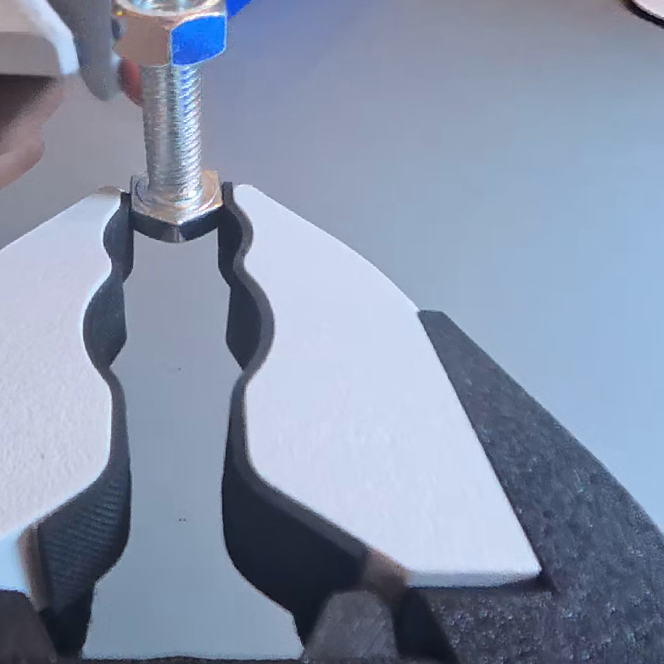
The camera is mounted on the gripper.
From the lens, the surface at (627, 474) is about 23.5cm away.
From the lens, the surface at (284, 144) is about 31.2cm away.
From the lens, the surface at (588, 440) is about 23.9cm away.
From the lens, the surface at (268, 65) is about 35.0cm away.
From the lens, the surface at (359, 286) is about 10.3cm away.
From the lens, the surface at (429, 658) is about 6.8cm away.
